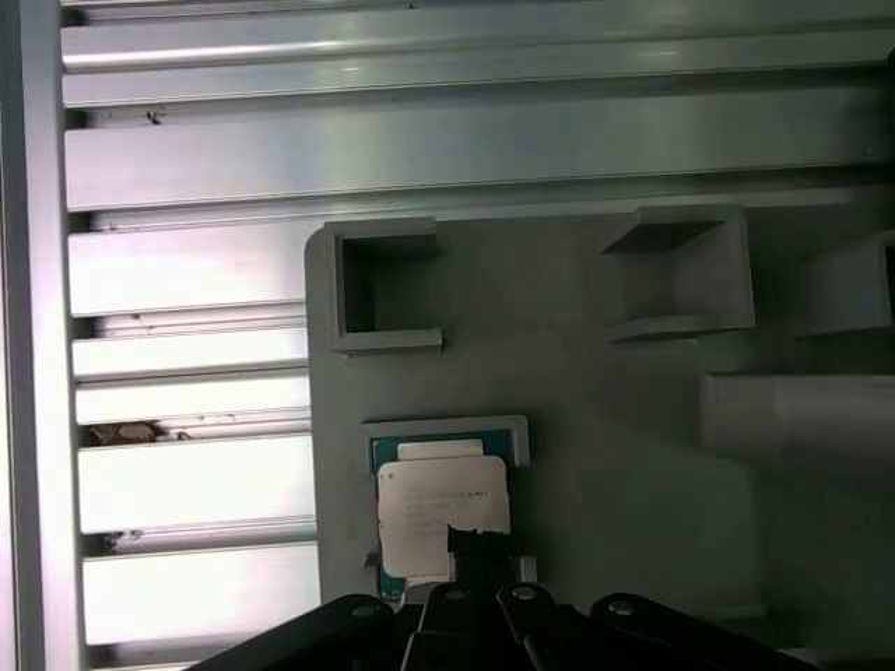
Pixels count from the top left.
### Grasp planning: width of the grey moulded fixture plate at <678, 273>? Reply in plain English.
Looks like 4.9cm.

